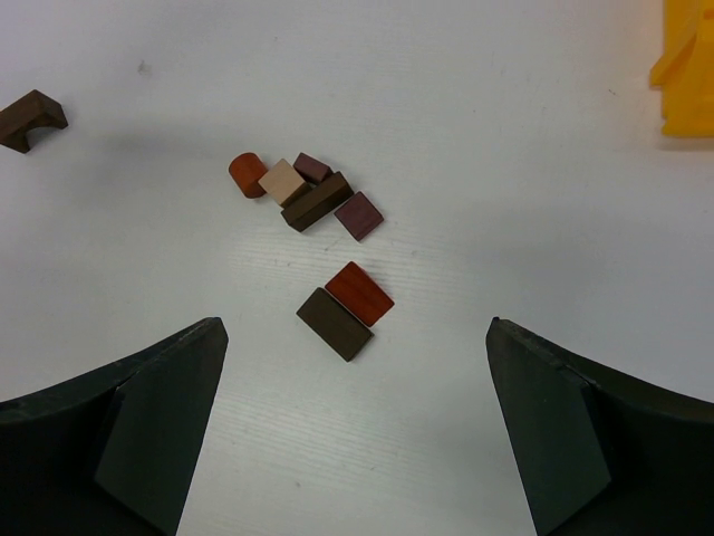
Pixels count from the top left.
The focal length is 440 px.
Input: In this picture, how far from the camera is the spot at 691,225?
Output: 12.8 in.
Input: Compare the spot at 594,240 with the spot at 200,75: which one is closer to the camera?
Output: The spot at 594,240.
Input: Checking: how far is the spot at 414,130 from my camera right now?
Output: 14.8 in.
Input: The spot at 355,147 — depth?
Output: 15.1 in.
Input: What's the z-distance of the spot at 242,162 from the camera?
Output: 14.7 in.
